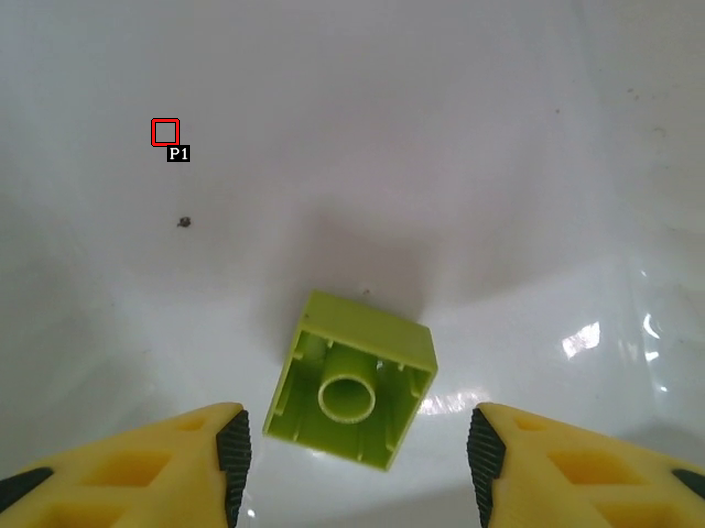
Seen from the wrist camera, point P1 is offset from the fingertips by 45 millimeters left.
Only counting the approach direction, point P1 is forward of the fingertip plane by 33 millimeters.
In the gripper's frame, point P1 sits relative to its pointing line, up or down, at 56 millimeters up.
